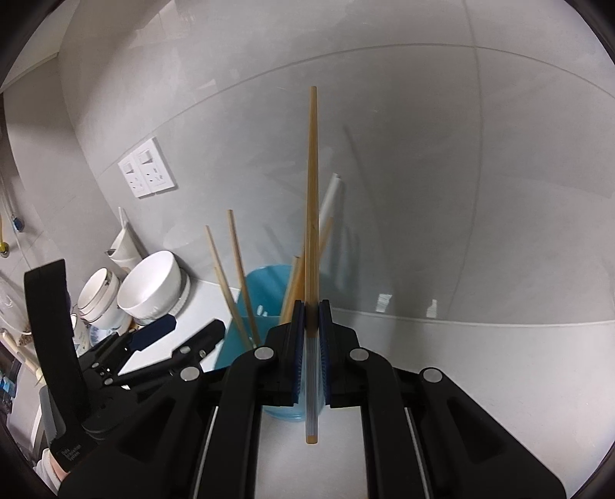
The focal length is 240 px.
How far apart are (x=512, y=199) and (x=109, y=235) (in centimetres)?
84.9

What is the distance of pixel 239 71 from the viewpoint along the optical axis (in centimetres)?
16.8

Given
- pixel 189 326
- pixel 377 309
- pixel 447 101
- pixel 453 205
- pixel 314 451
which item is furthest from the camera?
pixel 189 326

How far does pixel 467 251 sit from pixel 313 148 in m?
0.189

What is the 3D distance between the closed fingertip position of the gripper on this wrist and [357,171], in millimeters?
137

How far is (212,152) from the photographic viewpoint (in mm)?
247

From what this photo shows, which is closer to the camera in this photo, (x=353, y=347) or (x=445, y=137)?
(x=353, y=347)

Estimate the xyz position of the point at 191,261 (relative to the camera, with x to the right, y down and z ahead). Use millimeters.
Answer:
(-260, 26, 465)

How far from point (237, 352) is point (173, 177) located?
0.870 ft

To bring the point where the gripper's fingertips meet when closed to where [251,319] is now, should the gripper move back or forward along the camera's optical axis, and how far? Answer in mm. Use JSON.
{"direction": "forward", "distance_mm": 108}

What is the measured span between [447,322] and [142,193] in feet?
1.870

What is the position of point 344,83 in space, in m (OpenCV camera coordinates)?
(0.025, -0.132, 0.152)

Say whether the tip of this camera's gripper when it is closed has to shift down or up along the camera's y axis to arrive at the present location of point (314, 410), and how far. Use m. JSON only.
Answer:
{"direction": "down", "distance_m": 0.059}

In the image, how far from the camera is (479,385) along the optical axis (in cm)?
21.0

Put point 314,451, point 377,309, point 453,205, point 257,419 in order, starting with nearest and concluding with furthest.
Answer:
point 257,419 → point 453,205 → point 314,451 → point 377,309

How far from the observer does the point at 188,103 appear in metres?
0.206

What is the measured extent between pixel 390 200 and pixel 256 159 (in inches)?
5.65

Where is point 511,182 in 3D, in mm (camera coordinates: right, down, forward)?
(172, -59, 145)

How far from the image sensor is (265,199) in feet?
0.877

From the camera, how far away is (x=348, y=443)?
21.0 cm

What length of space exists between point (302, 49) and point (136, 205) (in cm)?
47.3

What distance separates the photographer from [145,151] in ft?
0.905

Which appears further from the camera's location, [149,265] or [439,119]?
[149,265]

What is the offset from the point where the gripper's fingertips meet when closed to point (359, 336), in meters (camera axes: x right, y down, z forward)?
(0.067, 0.089, 0.194)

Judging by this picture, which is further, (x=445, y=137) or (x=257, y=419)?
(x=445, y=137)

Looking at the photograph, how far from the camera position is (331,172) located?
21.4 cm

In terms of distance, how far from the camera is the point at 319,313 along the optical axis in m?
0.114
